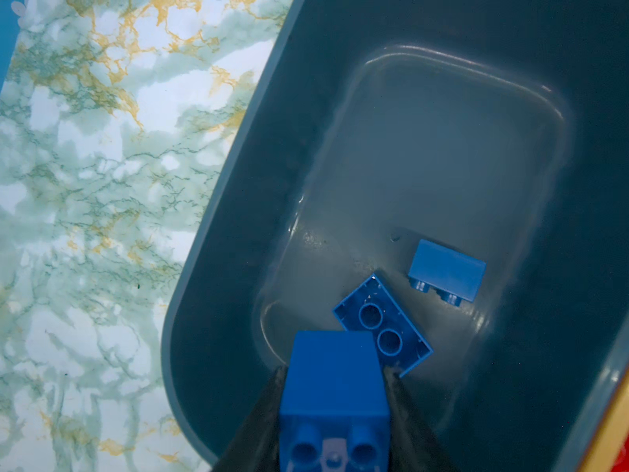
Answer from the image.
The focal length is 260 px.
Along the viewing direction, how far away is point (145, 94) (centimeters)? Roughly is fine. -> Estimated at 23 centimeters.
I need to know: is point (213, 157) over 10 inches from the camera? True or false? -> false
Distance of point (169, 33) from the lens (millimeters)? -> That's 229 millimeters.
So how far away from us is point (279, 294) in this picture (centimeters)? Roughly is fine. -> 18 centimeters or so.
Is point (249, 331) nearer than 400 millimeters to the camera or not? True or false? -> true
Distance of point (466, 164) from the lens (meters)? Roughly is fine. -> Maybe 0.15 meters.
